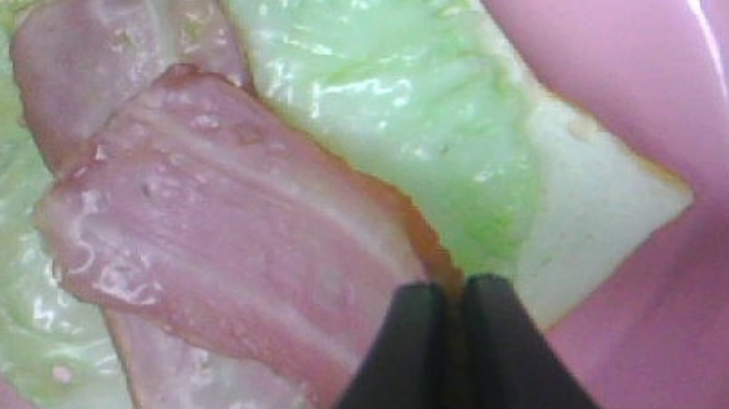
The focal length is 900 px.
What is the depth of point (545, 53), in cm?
20.3
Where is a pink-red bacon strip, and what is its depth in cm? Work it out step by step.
Position in the image: (201, 218)
Edge pixels: (171, 332), (303, 135)
Span in the image = sqrt((303 - 171)**2 + (332 - 135)**2) = 237 px
True span ~ 4.1 cm
Depth = focal length * true span / span in the image = 900 * 4.1 / 237 = 15.6 cm
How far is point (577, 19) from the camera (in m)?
0.204
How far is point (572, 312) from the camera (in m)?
0.201
